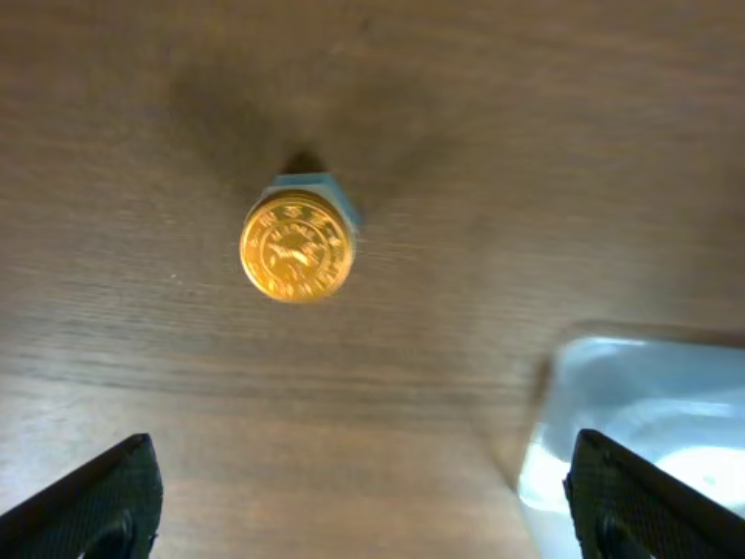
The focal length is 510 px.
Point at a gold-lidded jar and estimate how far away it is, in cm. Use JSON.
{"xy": [300, 224], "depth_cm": 16.9}
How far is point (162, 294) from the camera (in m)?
0.231
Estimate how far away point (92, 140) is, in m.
0.206
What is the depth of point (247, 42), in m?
0.194
